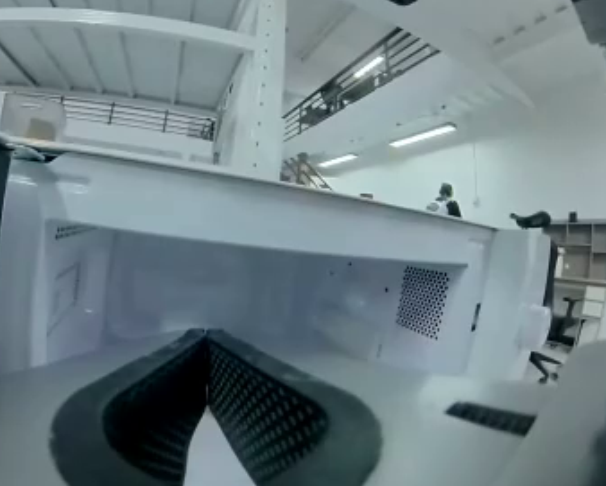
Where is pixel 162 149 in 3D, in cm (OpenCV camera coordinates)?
(-250.4, -170.6, 426.5)

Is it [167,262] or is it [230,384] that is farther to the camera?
[167,262]

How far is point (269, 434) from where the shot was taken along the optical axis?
79 millimetres

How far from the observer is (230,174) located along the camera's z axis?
0.109 metres

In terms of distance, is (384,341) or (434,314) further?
(384,341)

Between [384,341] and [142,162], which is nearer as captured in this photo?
[142,162]

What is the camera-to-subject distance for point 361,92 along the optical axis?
4.202 metres

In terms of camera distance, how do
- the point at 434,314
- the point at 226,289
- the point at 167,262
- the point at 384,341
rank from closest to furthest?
the point at 434,314 → the point at 384,341 → the point at 167,262 → the point at 226,289

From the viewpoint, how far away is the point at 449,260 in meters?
0.199

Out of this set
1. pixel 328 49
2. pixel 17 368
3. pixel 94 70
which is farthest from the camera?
pixel 328 49

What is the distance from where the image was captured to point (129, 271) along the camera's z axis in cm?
30.4

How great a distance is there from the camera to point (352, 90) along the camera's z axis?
4.343m

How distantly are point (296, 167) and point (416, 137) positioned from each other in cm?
213.5

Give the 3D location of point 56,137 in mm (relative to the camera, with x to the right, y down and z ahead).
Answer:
(-919, -394, 687)

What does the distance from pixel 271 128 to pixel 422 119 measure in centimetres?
417.1

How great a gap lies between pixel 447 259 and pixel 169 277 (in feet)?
1.025

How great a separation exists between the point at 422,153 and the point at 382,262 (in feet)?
15.484

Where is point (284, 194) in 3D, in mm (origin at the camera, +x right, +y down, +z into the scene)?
(-8, -22, 125)

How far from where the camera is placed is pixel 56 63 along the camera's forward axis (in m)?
0.584

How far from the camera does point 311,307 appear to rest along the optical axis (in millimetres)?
393

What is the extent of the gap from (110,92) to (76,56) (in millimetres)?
305

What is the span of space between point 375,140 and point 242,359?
5170 millimetres

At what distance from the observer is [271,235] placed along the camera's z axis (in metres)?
0.125
